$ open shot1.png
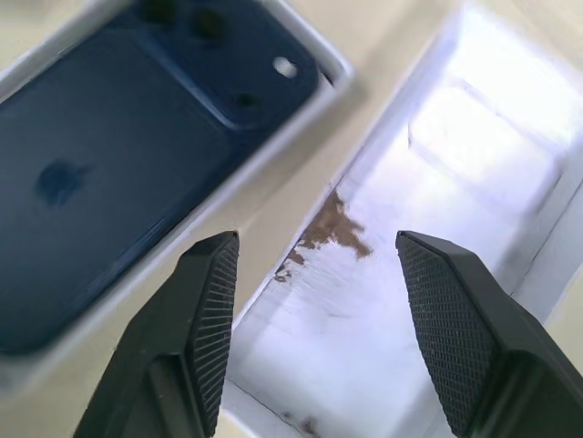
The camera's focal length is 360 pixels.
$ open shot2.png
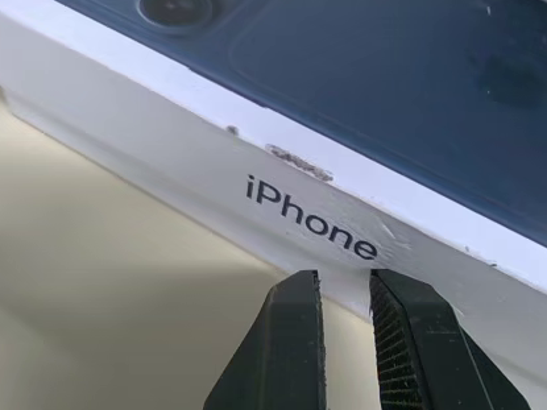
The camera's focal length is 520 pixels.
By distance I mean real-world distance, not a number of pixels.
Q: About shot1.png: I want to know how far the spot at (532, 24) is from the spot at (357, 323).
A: About 21.0 centimetres apart.
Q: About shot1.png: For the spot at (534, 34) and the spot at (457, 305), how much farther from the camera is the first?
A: Something like 14.7 centimetres.
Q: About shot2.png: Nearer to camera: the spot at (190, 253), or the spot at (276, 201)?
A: The spot at (276, 201), I think.
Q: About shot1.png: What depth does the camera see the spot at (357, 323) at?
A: I'd say 18.1 centimetres.
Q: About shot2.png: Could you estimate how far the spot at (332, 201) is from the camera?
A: About 9.1 centimetres from the camera.
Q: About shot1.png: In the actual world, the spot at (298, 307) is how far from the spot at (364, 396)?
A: About 5.4 centimetres.
